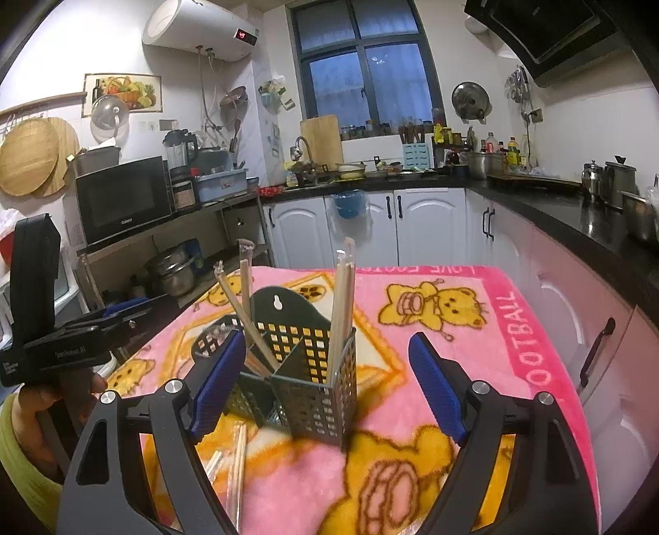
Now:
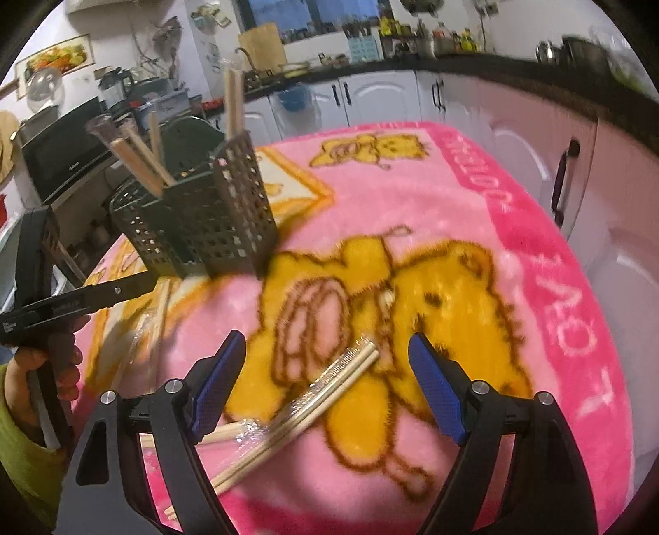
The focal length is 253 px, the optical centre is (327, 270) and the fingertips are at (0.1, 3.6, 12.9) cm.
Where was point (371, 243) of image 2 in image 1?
[440, 437]
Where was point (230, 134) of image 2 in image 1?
[342, 341]
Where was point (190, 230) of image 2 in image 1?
[286, 407]
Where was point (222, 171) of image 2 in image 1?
[339, 384]
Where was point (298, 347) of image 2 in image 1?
[377, 513]
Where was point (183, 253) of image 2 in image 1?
[267, 412]
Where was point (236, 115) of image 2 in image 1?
[347, 317]
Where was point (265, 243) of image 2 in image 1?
[348, 418]
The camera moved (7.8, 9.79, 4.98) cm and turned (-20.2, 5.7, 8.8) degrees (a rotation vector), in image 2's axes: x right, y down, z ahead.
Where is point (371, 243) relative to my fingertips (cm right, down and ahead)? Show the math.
Match in image 1: (440, 437)
Lens distortion: too large to triangulate
Estimated depth ≈ 21.8 cm
Right of the camera = (x - centre x) * depth / focal length = (371 - 327) * 21.8 / 253 = 3.8 cm
Down from the camera = (y - centre y) * depth / focal length = (243 - 270) * 21.8 / 253 = -2.3 cm
Offset = (right, down, depth) - fingertips = (3.8, -2.3, 21.8) - (0.1, 3.6, 12.9) = (3.7, -5.9, 8.9) cm
Would the fingertips close on that exact spot? no
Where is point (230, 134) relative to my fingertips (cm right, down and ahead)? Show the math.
Match in image 1: (342, 341)
Lens distortion: too large to triangulate
Estimated depth ≈ 18.9 cm
Right of the camera ≈ -8.5 cm
Down from the camera ≈ -12.0 cm
Offset = (right, down, depth) - fingertips = (-8.5, -12.0, 18.9) - (0.1, 3.6, 12.9) = (-8.6, -15.6, 6.0) cm
Would the fingertips close on that exact spot? no
